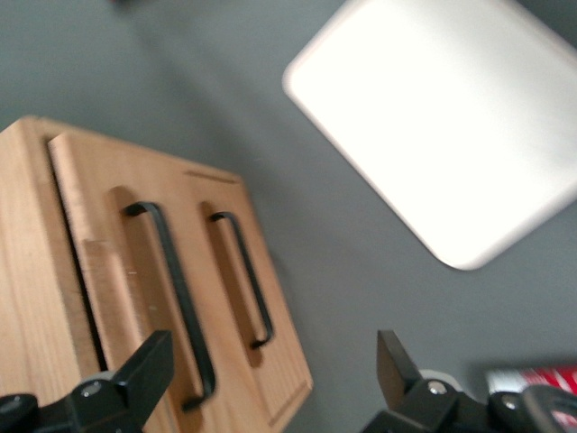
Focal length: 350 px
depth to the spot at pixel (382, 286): 19 in
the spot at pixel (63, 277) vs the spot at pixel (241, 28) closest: The spot at pixel (63, 277)
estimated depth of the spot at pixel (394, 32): 19 in
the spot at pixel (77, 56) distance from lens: 27 in
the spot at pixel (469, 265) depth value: 18 in
